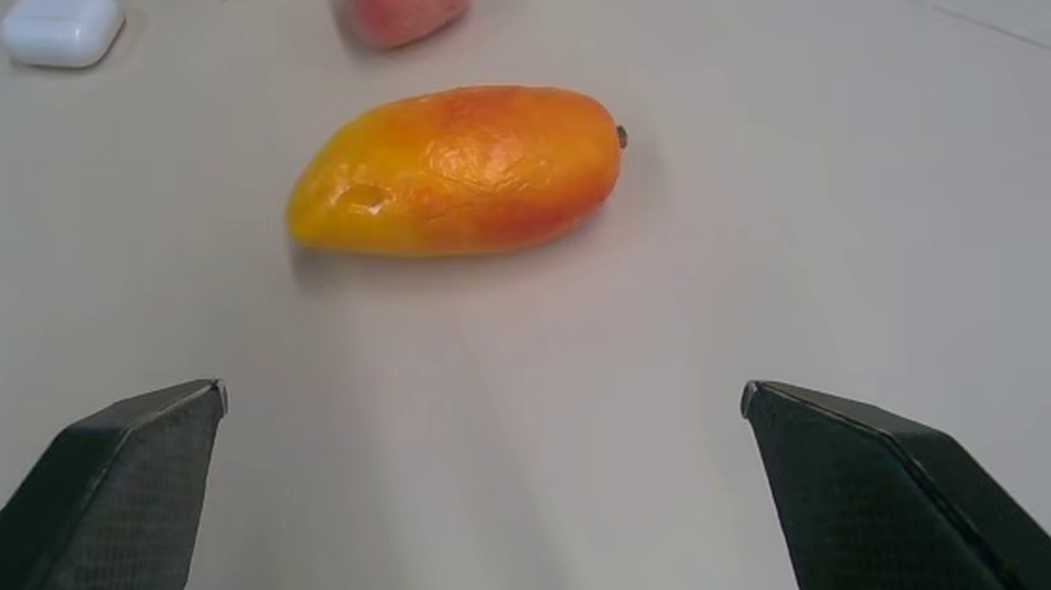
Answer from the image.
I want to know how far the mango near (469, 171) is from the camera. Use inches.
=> I'd say 9.0 in.
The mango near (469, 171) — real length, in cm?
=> I make the mango near (469, 171) about 9.9 cm.
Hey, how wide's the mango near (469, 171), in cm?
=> I'd say 5.4 cm.
